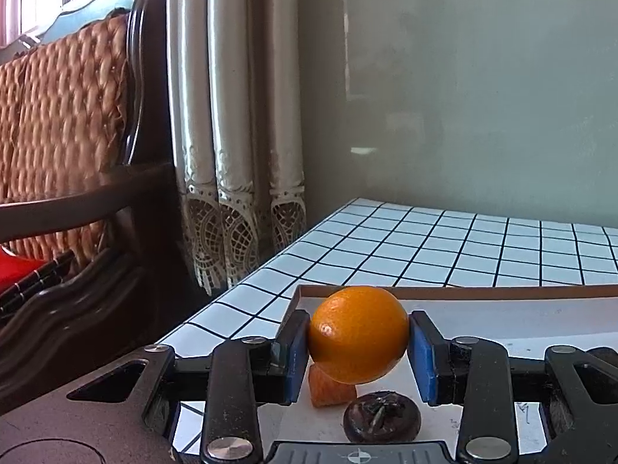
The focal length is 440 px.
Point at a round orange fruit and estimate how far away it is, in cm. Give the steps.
Pixel: (358, 333)
Edge pixels: (322, 370), (395, 297)
Size in pixels = √((395 − 322)² + (370 − 297)²) = 103 px
True size ≈ 3.3 cm
Depth = focal length × true size / size in pixels = 440 × 3.3 / 103 = 14.1 cm
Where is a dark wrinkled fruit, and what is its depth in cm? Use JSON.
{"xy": [384, 415], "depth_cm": 22.6}
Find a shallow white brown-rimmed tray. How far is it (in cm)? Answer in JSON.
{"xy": [505, 317], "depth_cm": 32.8}
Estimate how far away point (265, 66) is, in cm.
63.4
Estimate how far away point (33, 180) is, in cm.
79.3
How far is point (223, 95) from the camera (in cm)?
60.1
